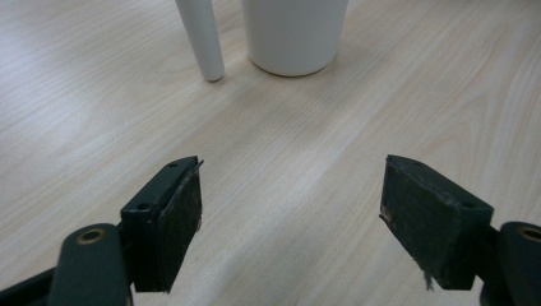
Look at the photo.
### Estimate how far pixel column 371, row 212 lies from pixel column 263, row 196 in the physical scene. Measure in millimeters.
57 millimeters

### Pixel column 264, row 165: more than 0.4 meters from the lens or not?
no

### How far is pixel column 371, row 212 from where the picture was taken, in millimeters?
144 millimeters

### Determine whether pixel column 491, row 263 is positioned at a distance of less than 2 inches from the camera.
no

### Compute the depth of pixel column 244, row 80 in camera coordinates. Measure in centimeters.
20.5 centimeters

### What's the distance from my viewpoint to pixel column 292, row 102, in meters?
0.191 meters

